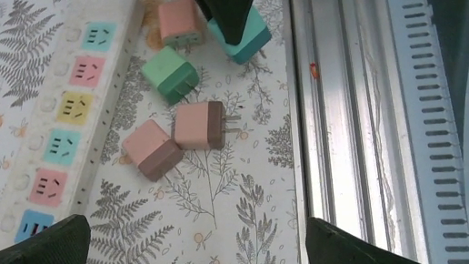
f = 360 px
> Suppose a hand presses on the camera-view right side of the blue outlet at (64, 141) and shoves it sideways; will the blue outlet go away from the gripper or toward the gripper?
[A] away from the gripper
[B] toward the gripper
[A] away from the gripper
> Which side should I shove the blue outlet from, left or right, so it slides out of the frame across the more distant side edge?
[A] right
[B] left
[B] left
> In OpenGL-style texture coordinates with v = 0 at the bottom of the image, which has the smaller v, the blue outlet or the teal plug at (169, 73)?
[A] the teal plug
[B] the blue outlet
[B] the blue outlet
